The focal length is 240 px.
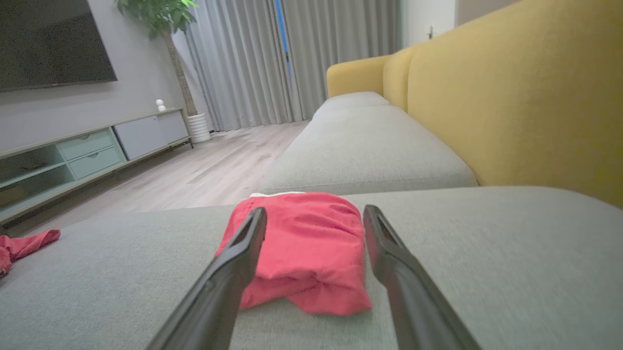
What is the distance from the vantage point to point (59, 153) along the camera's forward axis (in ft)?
5.250

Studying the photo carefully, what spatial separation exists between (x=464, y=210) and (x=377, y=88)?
2.459 metres

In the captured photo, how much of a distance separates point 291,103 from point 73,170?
2644 millimetres

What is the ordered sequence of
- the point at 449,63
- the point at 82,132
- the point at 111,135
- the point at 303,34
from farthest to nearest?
the point at 303,34 → the point at 111,135 → the point at 82,132 → the point at 449,63

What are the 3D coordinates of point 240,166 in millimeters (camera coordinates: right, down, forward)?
(-596, -238, 1998)

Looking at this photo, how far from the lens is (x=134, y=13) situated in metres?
2.493

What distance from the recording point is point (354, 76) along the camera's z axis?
248.3 cm

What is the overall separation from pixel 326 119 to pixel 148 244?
3.326 ft

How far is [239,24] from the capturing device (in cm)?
320.3

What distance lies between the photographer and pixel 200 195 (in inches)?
60.79

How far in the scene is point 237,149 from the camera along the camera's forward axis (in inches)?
98.73

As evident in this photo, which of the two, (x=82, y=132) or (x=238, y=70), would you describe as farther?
(x=238, y=70)

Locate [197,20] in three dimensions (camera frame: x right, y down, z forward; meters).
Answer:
(-1.585, -2.414, 3.245)

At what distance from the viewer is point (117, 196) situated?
1774 mm

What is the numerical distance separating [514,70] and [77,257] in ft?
2.711

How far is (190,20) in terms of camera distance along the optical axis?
2632 mm

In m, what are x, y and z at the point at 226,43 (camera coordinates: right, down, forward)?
(-1.205, -2.136, 3.329)

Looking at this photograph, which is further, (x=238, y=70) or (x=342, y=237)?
(x=238, y=70)

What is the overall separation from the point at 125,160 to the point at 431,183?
246.1cm

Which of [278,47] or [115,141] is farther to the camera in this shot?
[278,47]

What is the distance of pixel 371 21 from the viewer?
296.3 cm

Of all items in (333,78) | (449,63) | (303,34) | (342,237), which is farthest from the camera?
(303,34)

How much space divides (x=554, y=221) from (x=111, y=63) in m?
3.345
